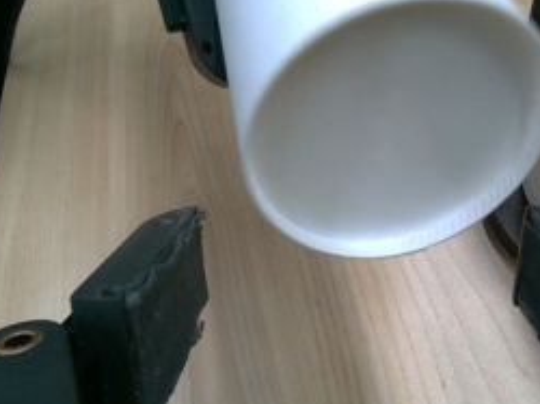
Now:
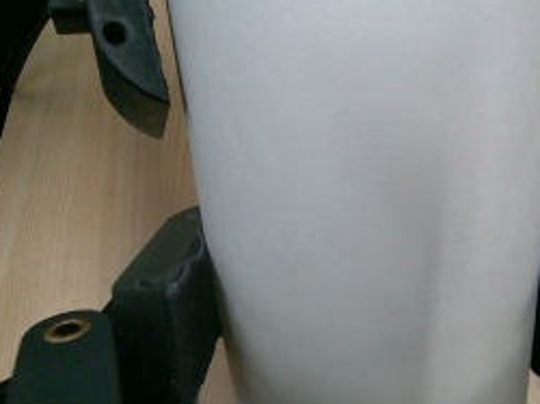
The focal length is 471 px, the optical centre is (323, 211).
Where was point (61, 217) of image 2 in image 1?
[58, 200]
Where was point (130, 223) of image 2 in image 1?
[124, 203]
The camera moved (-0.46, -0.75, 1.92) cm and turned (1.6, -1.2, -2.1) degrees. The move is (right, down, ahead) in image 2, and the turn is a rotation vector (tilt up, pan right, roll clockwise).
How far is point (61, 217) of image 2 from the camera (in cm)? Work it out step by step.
In image 1: (58, 200)
Lens distortion: small
Without the rotation = (58, 200) rotated by (-1.6, 1.2, 2.1) degrees = (71, 204)
Parallax in y = 204 - 217 = -13 px
Pixels from centre = 204 - 211 = -7 px
Depth = (focal length * move down - pixels from centre * move ahead) / parallax = (471 * (-0.75) - (-7) * 1.92) / (-13) = (-353.25 - (-13.44)) / (-13) = -339.81 / (-13) = 26.1 cm
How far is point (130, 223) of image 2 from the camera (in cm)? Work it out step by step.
In image 1: (124, 203)
Lens distortion: small
Without the rotation = (124, 203) rotated by (-1.6, 1.2, 2.1) degrees = (136, 209)
Parallax in y = 209 - 223 = -14 px
Pixels from centre = 209 - 211 = -2 px
Depth = (focal length * move down - pixels from centre * move ahead) / parallax = (471 * (-0.75) - (-2) * 1.92) / (-14) = (-353.25 - (-3.84)) / (-14) = -349.41 / (-14) = 25.0 cm
